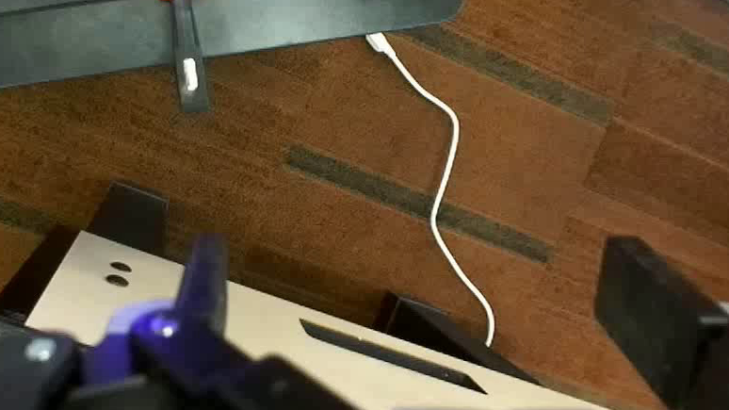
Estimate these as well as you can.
The depth of the spot at (x=572, y=97) is 1.48 m.
Seen from the camera, the spot at (x=377, y=289) lies at a depth of 1.43 m.
Along the optical axis, the spot at (x=413, y=264) is offset behind the spot at (x=370, y=26) by 0.96 m.
In this photo, of the spot at (x=703, y=408) and the spot at (x=690, y=272), the one closer to the camera is the spot at (x=703, y=408).
The estimated depth of the spot at (x=648, y=193) from the camera is 1.57 m.
The straight-line distance between the spot at (x=370, y=26) and the spot at (x=648, y=193) is 1.24 m.
As the crow flies, the spot at (x=572, y=97) to the spot at (x=377, y=289) is 0.56 m.
